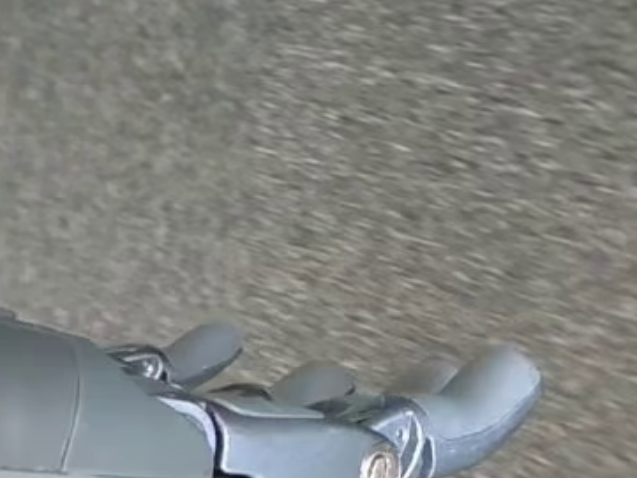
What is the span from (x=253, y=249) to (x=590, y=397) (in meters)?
0.26

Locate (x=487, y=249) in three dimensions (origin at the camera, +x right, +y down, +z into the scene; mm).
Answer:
(106, 6, 482)

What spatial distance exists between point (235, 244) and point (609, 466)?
29.7cm

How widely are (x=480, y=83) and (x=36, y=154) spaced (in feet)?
1.40

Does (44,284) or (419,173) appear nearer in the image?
(419,173)

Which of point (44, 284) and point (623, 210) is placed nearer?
point (623, 210)

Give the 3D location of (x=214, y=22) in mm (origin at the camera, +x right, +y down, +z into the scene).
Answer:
(-78, -162, 555)

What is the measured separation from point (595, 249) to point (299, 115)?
216 millimetres

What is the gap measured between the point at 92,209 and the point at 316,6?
28.6 centimetres

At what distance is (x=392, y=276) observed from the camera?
1.708ft

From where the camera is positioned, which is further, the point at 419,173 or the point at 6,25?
the point at 6,25

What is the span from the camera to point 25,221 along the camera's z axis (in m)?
0.72

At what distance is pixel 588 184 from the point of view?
0.44 metres

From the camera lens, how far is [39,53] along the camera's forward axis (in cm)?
66.3

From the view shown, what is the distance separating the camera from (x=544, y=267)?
1.526 ft

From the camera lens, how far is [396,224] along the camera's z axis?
20.14 inches

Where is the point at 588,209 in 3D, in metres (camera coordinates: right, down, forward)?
(0.156, -0.018, 0.444)

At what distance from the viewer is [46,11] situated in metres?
0.65

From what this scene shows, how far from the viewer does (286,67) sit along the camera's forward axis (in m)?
0.53

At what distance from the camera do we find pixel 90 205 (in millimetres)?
666

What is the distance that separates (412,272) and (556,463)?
0.15 metres
